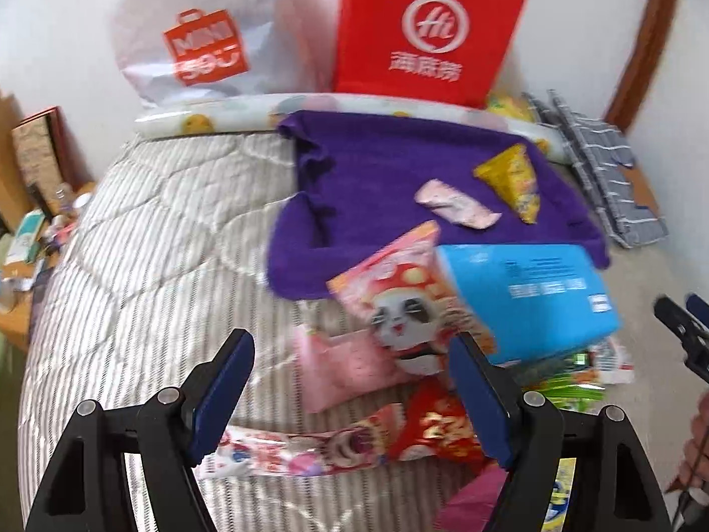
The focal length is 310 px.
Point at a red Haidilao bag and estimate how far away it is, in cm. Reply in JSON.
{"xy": [429, 12], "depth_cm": 29.0}
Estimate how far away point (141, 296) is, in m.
0.197
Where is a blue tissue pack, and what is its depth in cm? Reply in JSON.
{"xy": [543, 300], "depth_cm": 17.1}
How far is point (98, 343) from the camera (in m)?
0.166
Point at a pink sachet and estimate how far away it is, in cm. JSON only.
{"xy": [449, 203], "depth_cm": 27.4}
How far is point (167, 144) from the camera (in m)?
0.314
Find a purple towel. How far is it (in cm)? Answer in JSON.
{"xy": [363, 166], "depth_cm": 32.1}
